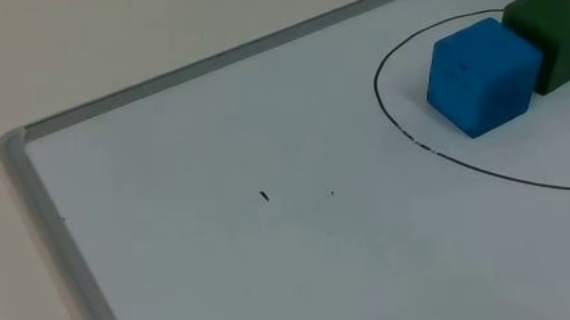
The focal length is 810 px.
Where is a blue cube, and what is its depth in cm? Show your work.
Location: (485, 68)
Edge pixels: (439, 40), (525, 110)
Span in the image = sqrt((525 - 439)^2 + (110 - 40)^2) = 111 px
Actual span: about 7.7 cm
Distance = focal length * actual span / span in the image = 810 * 7.7 / 111 = 56.2 cm
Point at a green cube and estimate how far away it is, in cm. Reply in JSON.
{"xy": [553, 17], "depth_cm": 54.9}
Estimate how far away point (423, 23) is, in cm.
64.1
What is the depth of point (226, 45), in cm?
64.0
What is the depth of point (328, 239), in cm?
50.0
